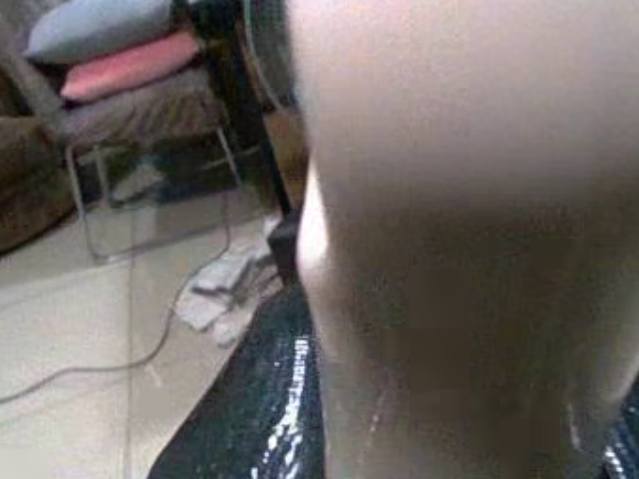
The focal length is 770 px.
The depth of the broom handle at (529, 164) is 1.9 in.
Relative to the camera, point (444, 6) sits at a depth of 1.9 in.
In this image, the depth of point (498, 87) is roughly 1.9 in.
